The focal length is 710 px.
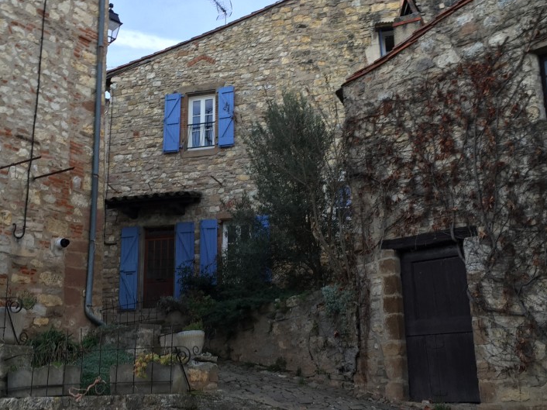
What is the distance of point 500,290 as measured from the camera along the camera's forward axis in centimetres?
760

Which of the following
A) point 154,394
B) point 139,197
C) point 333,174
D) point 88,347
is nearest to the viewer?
point 154,394

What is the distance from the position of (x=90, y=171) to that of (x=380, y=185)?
360cm

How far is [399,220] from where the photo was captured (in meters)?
8.52

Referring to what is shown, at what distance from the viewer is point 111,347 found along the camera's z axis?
20.9 feet

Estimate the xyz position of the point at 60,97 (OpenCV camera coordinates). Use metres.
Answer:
(-2.62, -1.32, 8.62)

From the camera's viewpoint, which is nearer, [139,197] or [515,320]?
[515,320]

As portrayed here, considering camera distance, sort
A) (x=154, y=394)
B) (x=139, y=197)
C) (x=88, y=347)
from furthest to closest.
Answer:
1. (x=139, y=197)
2. (x=88, y=347)
3. (x=154, y=394)

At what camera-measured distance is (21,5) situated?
27.5ft

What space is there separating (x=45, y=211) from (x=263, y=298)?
10.8 ft

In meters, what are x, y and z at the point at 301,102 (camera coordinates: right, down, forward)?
(0.47, -1.70, 11.86)

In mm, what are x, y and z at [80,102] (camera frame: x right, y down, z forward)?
(-2423, -1287, 8859)

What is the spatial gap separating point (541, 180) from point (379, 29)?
21.3 ft

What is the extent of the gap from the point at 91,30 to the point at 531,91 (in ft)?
17.9

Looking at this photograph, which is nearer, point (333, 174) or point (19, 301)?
point (19, 301)

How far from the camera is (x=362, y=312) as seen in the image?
8.73 meters

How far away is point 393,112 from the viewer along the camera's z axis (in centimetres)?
891

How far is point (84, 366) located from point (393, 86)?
546 cm

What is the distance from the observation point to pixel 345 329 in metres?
8.95

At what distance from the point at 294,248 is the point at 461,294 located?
3.44 meters

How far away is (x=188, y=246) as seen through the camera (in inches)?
505

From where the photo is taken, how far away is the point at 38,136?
8.27 meters
